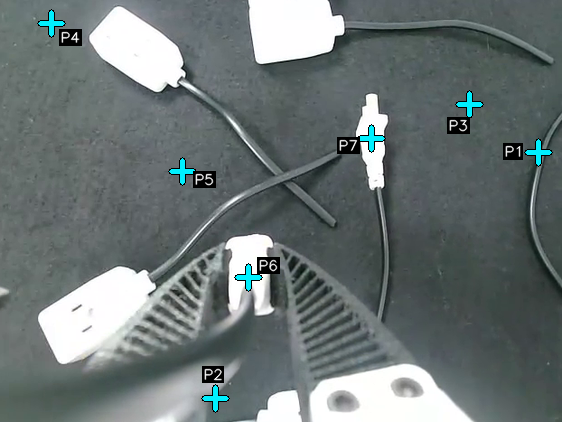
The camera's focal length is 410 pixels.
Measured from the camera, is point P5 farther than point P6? Yes
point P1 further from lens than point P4 No
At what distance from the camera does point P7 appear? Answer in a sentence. Measured from the camera, point P7 is 22.6 cm away.
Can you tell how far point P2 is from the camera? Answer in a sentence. From the lens, point P2 is about 21.1 cm away.
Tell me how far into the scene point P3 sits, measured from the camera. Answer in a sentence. Point P3 appears at a camera distance of 24.2 cm.
